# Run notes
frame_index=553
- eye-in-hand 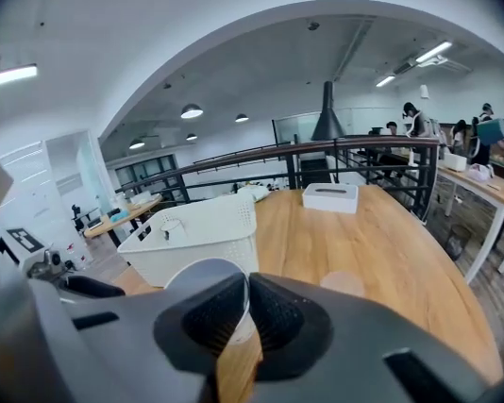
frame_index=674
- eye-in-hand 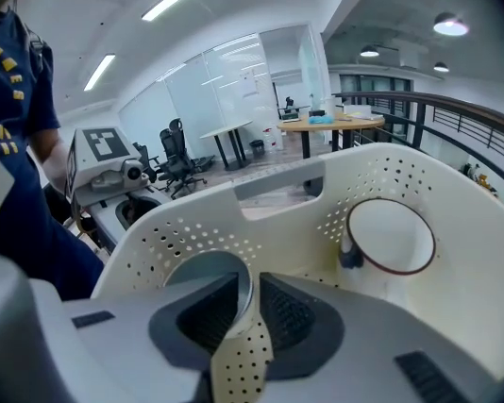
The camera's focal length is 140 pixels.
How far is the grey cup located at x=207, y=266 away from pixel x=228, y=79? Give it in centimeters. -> roughly 319.6 cm
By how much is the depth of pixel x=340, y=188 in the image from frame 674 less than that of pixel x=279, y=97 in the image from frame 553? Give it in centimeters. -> 466.3 cm
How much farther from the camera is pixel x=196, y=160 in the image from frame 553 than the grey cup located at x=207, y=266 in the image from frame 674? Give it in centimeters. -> 582.2 cm
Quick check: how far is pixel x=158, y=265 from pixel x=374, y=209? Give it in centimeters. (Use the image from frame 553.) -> roughly 72.2 cm
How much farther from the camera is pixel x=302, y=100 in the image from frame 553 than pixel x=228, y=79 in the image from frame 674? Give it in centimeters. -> 248.6 cm
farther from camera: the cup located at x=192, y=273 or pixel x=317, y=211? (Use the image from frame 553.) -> pixel x=317, y=211
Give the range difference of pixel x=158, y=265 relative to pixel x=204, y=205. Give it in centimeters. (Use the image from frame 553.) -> roughly -20.6 cm
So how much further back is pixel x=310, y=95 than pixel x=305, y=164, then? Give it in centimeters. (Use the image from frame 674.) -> roughly 269.3 cm
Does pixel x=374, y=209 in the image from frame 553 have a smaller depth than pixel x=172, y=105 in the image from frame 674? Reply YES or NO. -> YES
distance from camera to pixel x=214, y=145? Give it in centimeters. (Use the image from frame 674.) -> roughly 298.9 cm
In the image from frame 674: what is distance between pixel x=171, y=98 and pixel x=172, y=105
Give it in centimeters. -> roughly 15.1 cm
